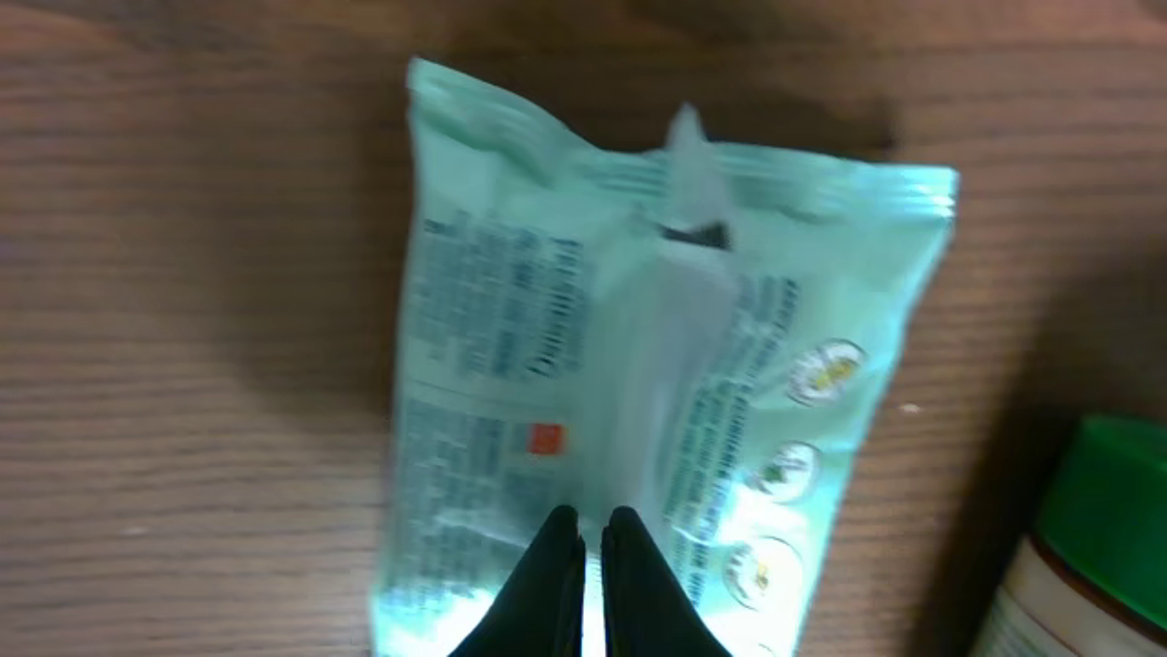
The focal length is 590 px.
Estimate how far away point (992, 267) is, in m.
0.111
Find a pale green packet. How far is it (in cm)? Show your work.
Pixel: (646, 371)
Edges: (399, 358), (883, 391)
Apparent span = sqrt((883 - 399)**2 + (391 - 358)**2) = 485 px
True span ~ 7.6 cm
Distance = focal length * true span / apparent span = 590 * 7.6 / 485 = 9.2 cm
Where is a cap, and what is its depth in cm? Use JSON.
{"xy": [1104, 510], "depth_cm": 9.6}
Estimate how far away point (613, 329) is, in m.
0.086
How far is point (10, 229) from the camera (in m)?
0.095
